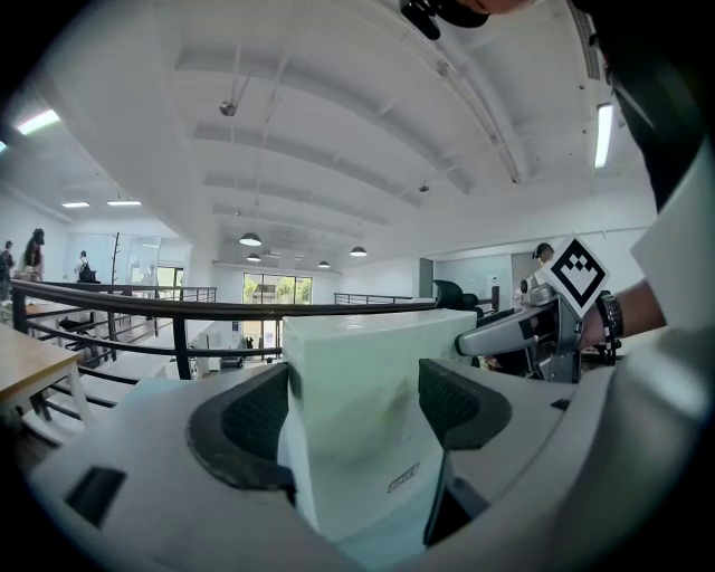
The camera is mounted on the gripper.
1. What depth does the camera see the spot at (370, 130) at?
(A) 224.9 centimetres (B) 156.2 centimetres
(A)
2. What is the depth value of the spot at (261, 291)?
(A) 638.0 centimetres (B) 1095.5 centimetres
(A)
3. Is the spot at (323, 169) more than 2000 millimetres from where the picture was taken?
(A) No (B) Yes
(B)
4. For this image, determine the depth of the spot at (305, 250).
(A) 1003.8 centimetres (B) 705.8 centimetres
(B)
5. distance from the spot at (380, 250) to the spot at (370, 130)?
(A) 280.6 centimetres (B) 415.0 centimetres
(B)
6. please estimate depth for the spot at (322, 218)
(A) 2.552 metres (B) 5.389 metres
(B)
